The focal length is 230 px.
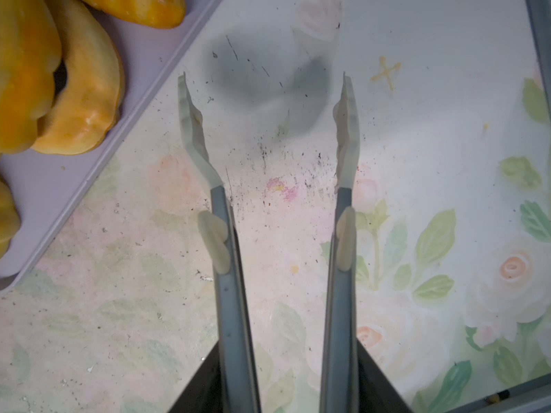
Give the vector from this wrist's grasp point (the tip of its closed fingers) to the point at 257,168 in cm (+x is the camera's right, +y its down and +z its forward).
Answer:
(-1.8, -8.4, 11.1)

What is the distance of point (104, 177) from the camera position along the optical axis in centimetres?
20.9

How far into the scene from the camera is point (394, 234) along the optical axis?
206 mm

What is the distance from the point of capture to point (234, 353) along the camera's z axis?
0.231 feet

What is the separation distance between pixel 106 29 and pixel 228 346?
241 mm

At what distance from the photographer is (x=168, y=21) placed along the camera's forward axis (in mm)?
174

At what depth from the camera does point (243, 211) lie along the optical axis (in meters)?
0.21

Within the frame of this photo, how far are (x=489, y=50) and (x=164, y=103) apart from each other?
0.27 m

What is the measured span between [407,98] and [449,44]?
0.162ft

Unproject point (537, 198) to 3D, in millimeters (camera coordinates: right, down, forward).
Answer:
(233, -7, 198)

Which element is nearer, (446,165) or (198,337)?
(446,165)

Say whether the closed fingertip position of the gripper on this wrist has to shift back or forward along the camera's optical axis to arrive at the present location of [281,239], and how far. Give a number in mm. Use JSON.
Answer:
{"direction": "forward", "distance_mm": 117}

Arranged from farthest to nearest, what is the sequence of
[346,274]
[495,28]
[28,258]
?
[28,258]
[495,28]
[346,274]

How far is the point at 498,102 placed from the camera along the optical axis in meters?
0.19

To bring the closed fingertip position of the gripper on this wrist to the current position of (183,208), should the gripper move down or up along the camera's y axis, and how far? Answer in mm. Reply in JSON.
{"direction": "up", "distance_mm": 52}

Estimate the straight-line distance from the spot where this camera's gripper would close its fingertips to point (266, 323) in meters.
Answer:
0.14

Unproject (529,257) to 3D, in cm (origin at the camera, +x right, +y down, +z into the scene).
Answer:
(23.5, 4.4, 20.4)

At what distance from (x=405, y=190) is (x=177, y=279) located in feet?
0.72

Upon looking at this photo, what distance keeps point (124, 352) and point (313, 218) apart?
0.727 ft

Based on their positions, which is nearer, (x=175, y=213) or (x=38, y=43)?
(x=38, y=43)

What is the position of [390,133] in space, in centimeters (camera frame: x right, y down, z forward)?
(9.8, -5.8, 19.6)

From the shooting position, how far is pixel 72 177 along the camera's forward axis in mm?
207

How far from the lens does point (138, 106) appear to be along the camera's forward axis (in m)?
0.20

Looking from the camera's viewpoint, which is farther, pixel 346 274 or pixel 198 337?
pixel 198 337

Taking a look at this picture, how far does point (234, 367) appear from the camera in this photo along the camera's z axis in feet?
0.22

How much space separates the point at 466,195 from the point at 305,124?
15.3 cm

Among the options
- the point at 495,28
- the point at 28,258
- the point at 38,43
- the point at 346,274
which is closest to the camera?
the point at 346,274
